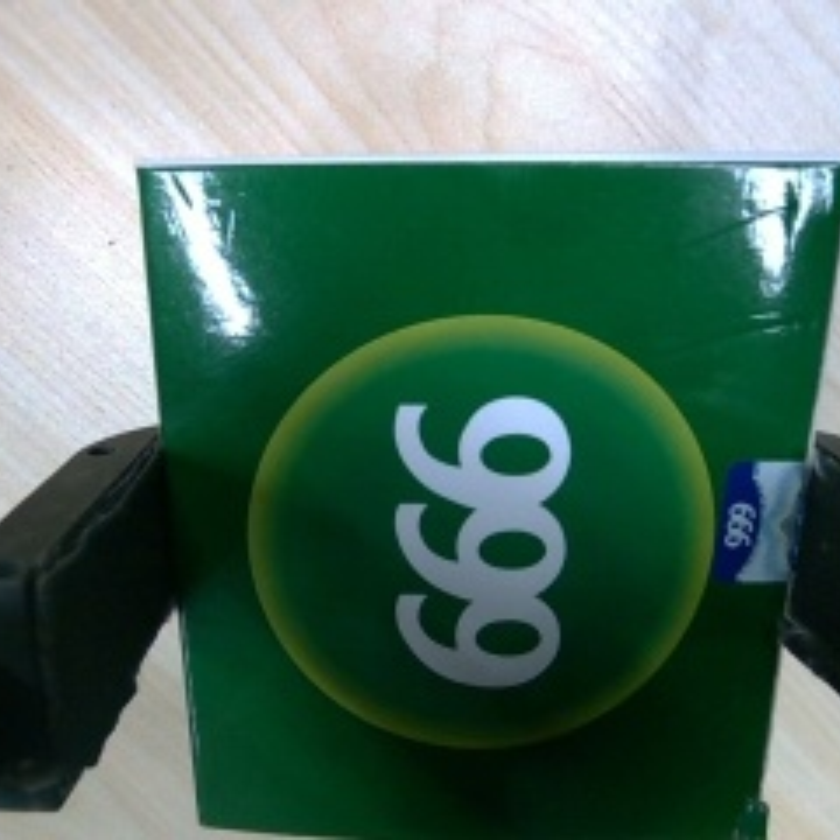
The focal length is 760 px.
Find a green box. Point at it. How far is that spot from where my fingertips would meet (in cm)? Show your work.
Where the fingertips would meet: pixel (464, 478), depth ~ 11.2 cm
Green box: pixel (488, 351), depth ~ 8.1 cm
Forward = object depth - fingertip depth = 8.1 - 11.2 = -3.1 cm
Right of the fingertips ~ 0.0 cm
Down from the fingertips ~ -1.6 cm
Total distance = sqrt(forward**2 + right**2 + down**2) = sqrt((-3.1)**2 + 0.0**2 + (-1.6)**2) = 3.5 cm
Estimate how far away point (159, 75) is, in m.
0.146
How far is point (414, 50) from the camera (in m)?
0.144
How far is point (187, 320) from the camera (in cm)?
8.3
